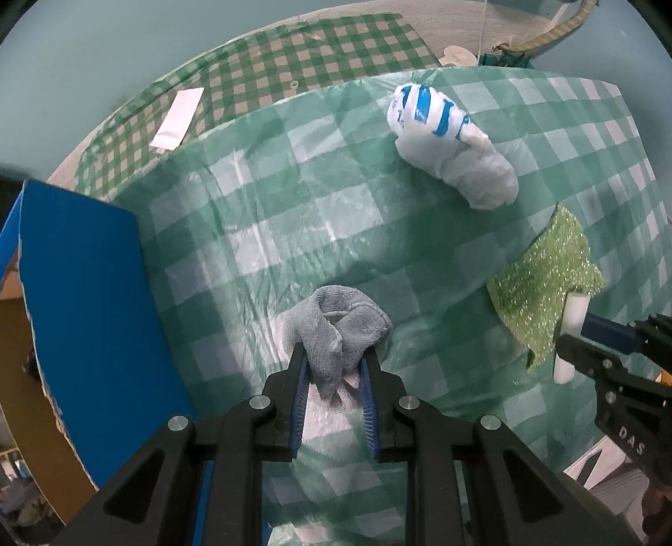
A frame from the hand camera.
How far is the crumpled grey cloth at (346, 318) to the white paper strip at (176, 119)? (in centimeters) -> 74.6
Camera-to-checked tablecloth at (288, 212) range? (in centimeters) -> 17.0
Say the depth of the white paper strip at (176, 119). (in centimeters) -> 54.6
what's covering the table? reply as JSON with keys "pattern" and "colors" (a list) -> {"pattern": "checked", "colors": ["green", "white"]}
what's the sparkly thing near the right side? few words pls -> piece of green glittery material
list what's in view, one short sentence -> There's a grey cloth at the black gripper, a crumpled white and blue plastic bag, a glittery green piece, a short white cylinder, a white paper strip and a blue-sided cardboard box.
